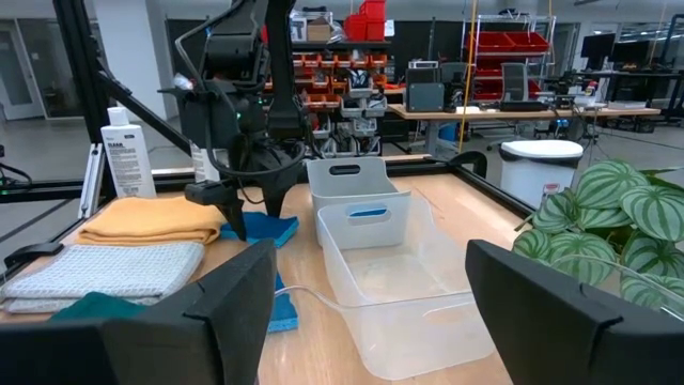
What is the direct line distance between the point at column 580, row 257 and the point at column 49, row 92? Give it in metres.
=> 6.206 metres
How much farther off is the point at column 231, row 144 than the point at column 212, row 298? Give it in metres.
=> 0.340 metres
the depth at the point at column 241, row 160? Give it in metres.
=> 0.436 metres
